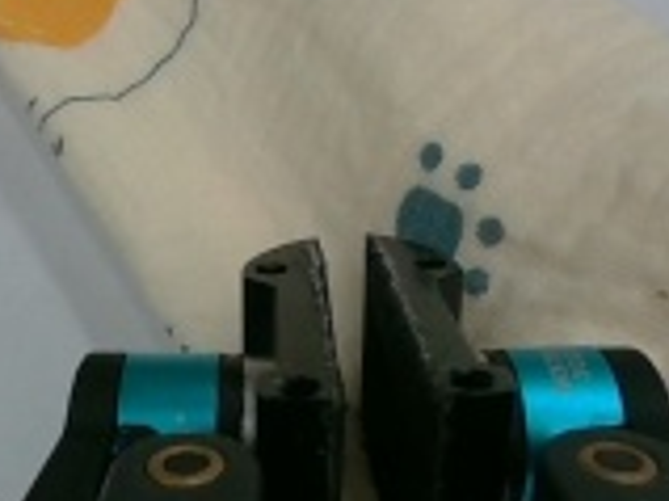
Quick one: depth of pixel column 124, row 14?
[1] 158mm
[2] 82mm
1
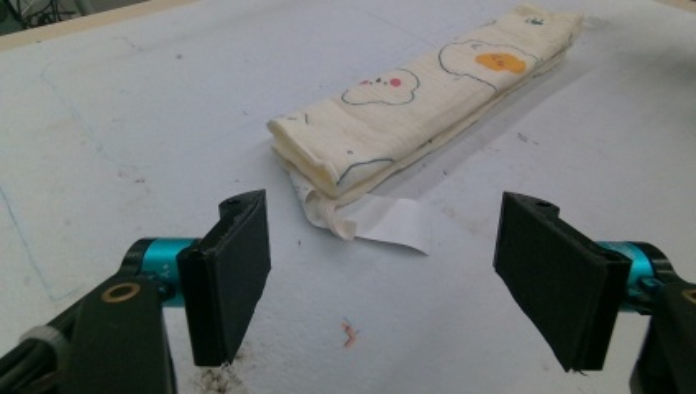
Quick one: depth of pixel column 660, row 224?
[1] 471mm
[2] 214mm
2
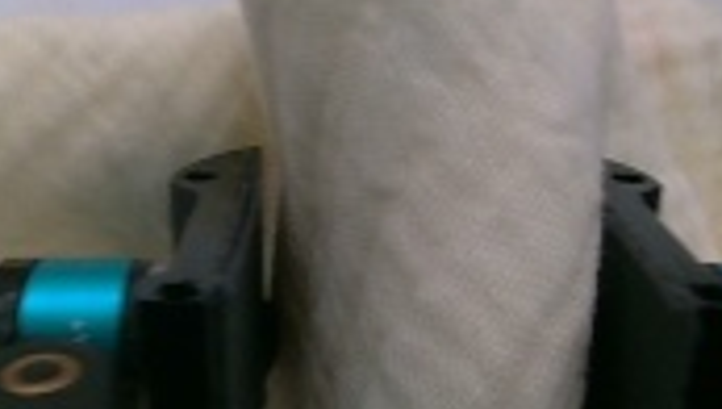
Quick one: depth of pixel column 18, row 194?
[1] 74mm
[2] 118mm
2
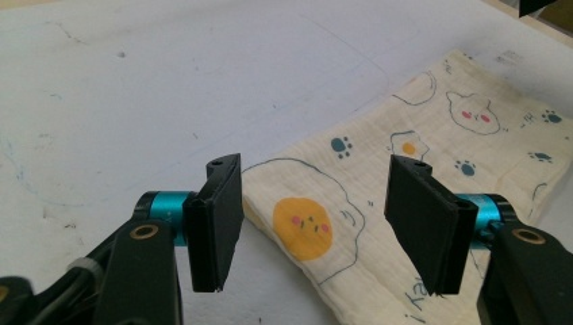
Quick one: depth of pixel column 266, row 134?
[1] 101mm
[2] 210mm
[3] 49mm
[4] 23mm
2
